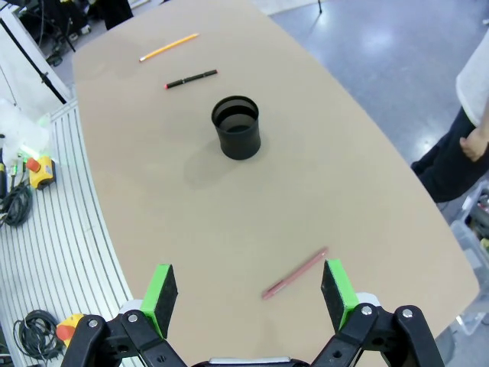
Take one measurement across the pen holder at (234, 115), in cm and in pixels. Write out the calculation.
Actual span: about 12.0 cm
Edges: (234, 96), (237, 159)
Apparent span = sqrt((237 - 234)^2 + (159 - 96)^2) = 63 px
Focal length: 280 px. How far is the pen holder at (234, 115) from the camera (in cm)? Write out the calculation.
Depth = focal length * actual span / apparent span = 280 * 12.0 / 63 = 53.3 cm
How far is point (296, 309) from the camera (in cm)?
43.7
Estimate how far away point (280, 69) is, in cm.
62.4
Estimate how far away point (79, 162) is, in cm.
74.2
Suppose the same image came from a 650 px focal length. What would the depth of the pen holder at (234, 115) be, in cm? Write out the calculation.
Depth = focal length * actual span / apparent span = 650 * 12.0 / 63 = 123.8 cm
